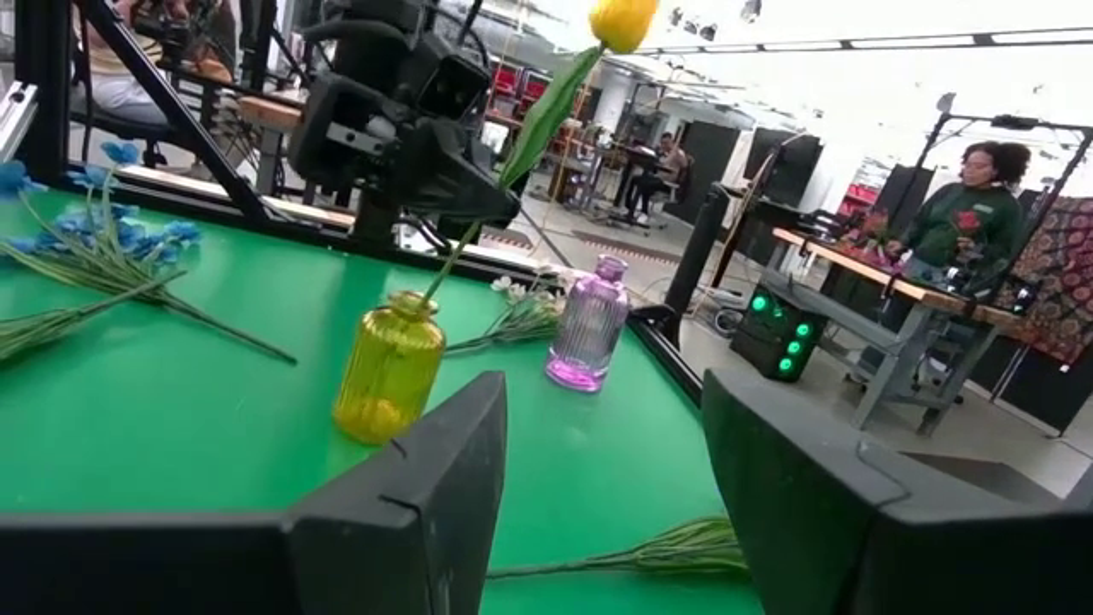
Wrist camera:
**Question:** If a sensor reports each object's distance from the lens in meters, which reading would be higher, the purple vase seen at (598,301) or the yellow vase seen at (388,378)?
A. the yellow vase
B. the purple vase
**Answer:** B

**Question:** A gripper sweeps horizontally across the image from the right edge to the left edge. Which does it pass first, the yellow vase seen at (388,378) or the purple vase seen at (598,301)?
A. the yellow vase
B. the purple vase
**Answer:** B

